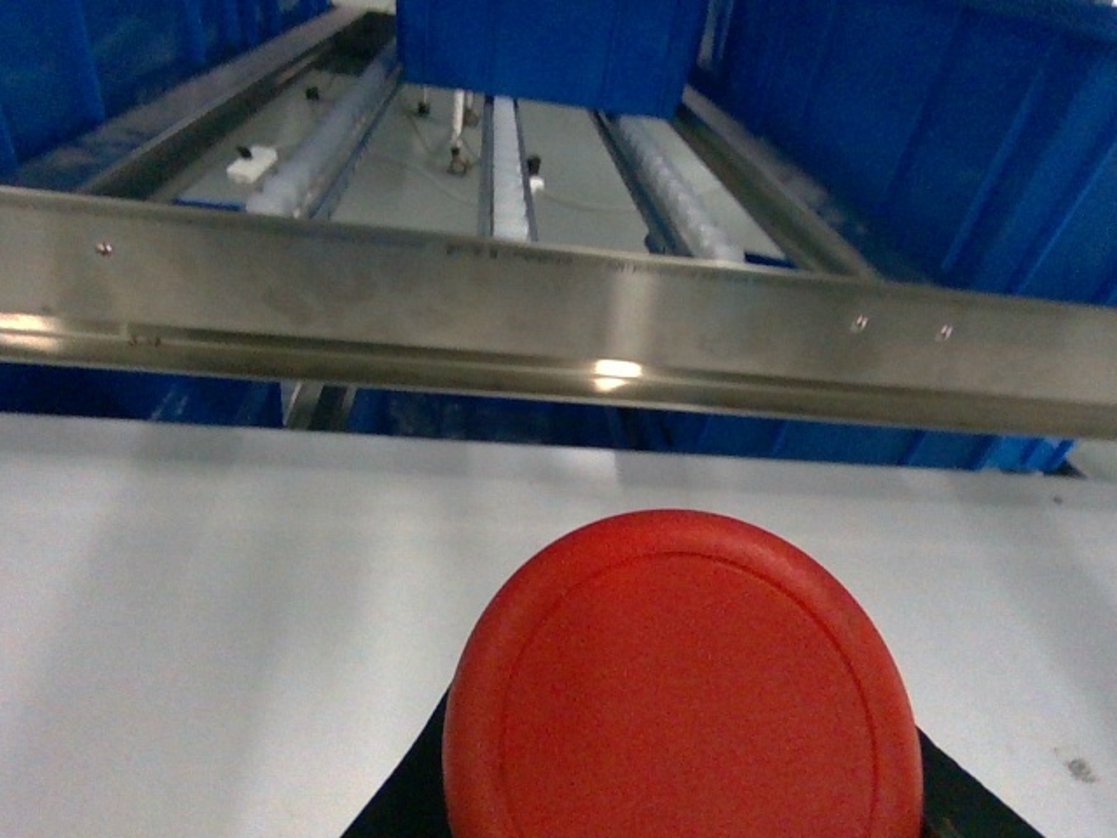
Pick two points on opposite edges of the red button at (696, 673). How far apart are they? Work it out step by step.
Real size ≈ 4.2 cm
Edges: (456, 673), (899, 673)
Size in the image = 899 − 456 = 443 px
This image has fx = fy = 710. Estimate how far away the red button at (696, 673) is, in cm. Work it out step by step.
Distance from the camera = focal length × real size ÷ size in the image = 710 × 4.2 ÷ 443 = 6.7 cm
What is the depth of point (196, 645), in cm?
37.4
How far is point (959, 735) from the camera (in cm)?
40.8
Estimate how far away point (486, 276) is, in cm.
37.4
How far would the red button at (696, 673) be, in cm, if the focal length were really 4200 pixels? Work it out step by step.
Distance from the camera = focal length × real size ÷ size in the image = 4200 × 4.2 ÷ 443 = 39.8 cm
